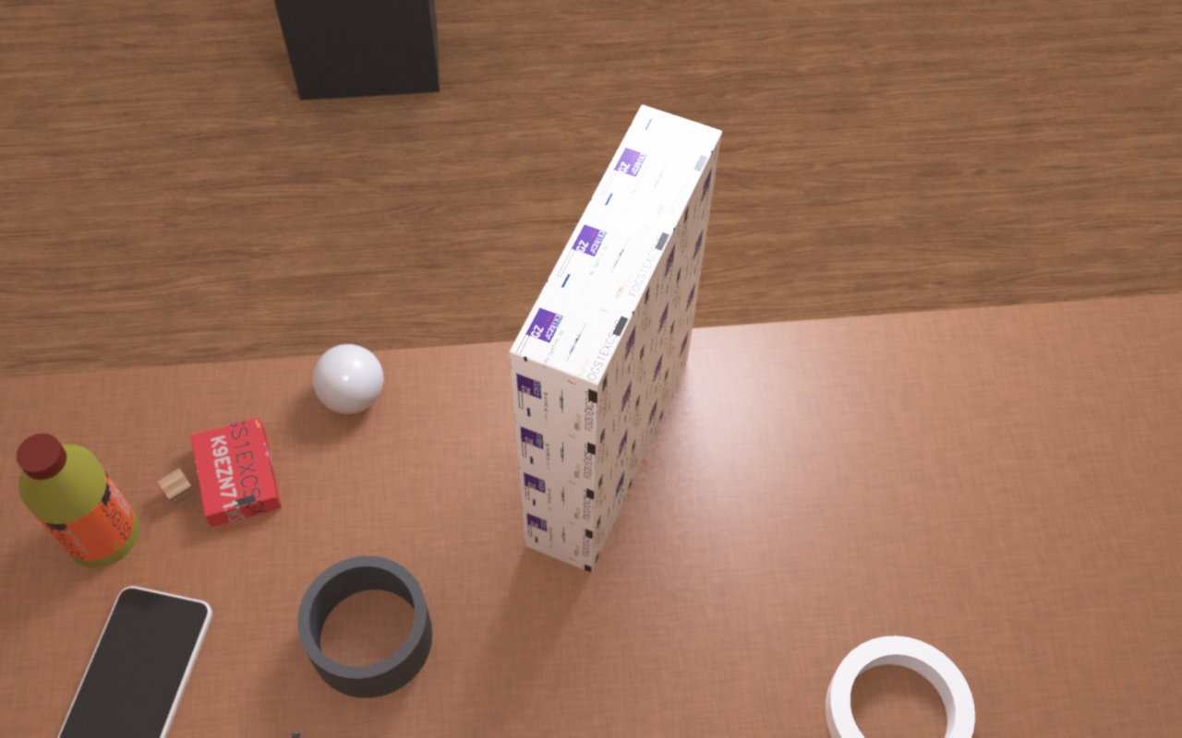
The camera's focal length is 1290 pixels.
[request] Kindly provide the distance between the cube at (177,488) and the box at (235,471). Give it in m.
[reply] 0.046
[request] Kindly provide the distance between the point at (265,476) and the ball at (348,378). Give it in m.
[reply] 0.100
[request] Kindly provide the distance between the point at (383,60) and the point at (719,654). Give it in m.
[reply] 1.632
[request] Kindly provide the distance between the point at (659,339) and the point at (166,156). Give it in m.
[reply] 1.675
[request] Kindly provide the distance between the point at (660,41) and the point at (745,473). Give it in m.
[reply] 1.612
